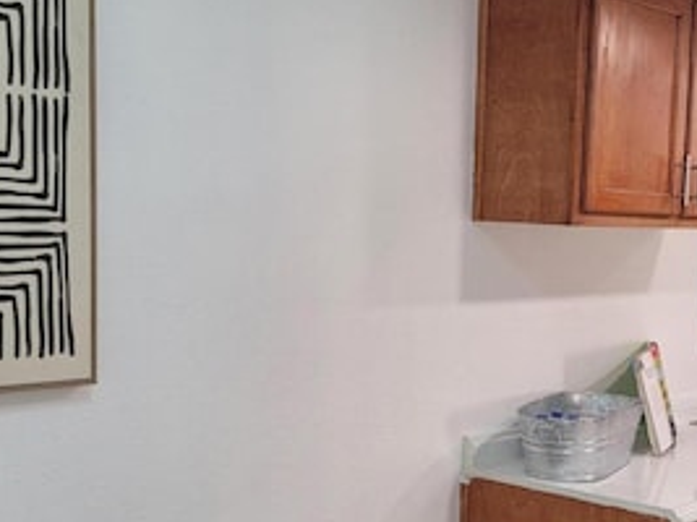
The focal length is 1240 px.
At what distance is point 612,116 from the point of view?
2833 mm

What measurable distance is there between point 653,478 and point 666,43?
105 cm

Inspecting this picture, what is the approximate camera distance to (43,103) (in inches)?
85.8

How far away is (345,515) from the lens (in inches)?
108

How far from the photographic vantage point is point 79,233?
2.24 metres

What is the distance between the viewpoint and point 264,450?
2.57 m

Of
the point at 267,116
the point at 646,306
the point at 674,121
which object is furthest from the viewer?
the point at 646,306

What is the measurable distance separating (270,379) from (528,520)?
0.75 metres

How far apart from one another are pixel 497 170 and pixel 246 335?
0.79 meters

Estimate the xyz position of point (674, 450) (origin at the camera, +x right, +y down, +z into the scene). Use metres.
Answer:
(0.88, 0.51, 3.25)

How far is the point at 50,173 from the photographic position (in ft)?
7.20

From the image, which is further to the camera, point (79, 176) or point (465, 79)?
point (465, 79)

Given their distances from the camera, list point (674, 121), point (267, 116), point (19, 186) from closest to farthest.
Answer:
point (19, 186) → point (267, 116) → point (674, 121)

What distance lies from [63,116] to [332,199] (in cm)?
66

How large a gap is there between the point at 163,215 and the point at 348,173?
19.3 inches

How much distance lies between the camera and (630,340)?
3504 mm

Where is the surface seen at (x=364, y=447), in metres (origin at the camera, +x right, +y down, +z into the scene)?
(0.03, 0.42, 2.77)

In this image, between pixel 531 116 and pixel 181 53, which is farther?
pixel 531 116

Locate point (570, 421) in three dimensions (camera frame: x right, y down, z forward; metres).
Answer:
(0.52, 0.38, 2.86)

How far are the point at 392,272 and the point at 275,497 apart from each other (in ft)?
1.89

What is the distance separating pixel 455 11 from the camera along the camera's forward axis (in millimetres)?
2939

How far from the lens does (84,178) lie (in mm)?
2241

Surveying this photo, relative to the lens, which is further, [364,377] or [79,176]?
[364,377]
